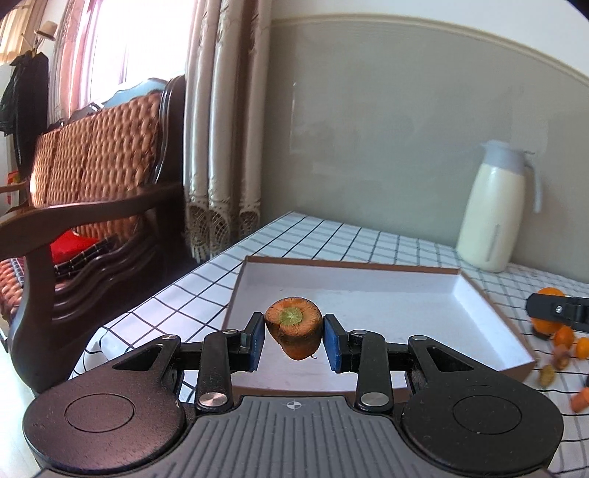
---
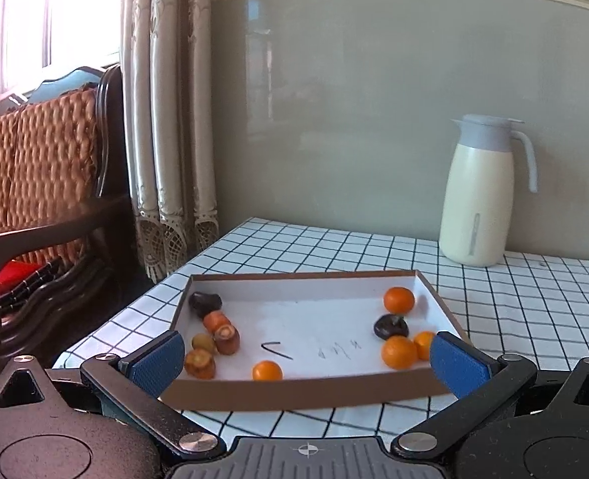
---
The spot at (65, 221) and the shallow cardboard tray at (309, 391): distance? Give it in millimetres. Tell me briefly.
About 632 mm, straight-line.
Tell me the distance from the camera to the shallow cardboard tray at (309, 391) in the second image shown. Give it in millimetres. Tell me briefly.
I'd say 336 mm.
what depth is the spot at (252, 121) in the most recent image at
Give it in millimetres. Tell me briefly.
Estimated at 822 mm.
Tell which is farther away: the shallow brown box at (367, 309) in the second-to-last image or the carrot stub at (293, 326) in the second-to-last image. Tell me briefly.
That's the shallow brown box.
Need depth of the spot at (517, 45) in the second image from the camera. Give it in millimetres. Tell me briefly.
Approximately 570 mm.
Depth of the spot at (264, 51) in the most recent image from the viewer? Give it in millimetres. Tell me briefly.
757 mm, roughly.
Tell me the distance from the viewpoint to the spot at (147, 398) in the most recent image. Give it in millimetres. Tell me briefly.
It's about 76 mm away.
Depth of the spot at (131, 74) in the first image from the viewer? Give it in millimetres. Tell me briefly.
It's roughly 947 mm from the lens.
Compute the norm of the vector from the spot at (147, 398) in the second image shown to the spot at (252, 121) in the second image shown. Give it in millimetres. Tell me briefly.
Close to 808 mm.
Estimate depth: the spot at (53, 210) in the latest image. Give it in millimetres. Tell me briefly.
877 mm from the camera.
